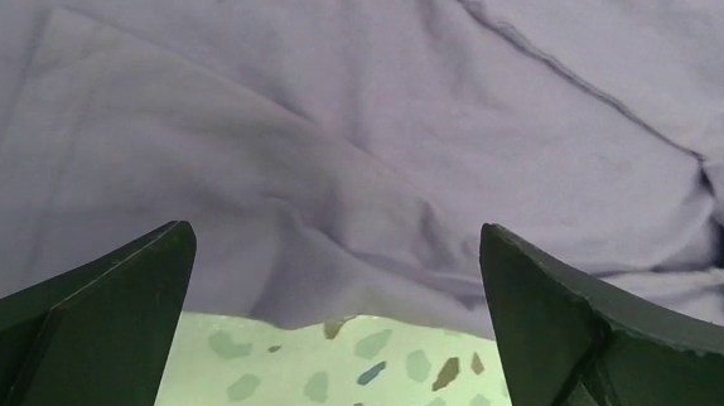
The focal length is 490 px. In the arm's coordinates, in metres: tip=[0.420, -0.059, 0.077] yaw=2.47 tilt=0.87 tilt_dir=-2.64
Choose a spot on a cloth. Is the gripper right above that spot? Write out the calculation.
Cloth: pixel (344, 57)
Spot straight below the gripper: (275, 202)
Error right in the image ~ 0.031 m
Error up in the image ~ 0.063 m
Image right, in the arm's axes = (cos(yaw), sin(yaw)) = (cos(2.47), sin(2.47)) = (-0.783, 0.622)
Image up, in the arm's axes = (-sin(yaw), cos(yaw)) = (-0.622, -0.783)
Move = error right * image right + error up * image up = 0.031 * (-0.783, 0.622) + 0.063 * (-0.622, -0.783) = (-0.063, -0.030) m
Goal = tip + move = (0.420, -0.059) + (-0.063, -0.030) = (0.357, -0.089) m
Distance to move = sqrt((-0.063)**2 + (-0.030)**2) = 0.070 m
Lined up (within 0.02 m)? 0.070 >= 0.02, so no
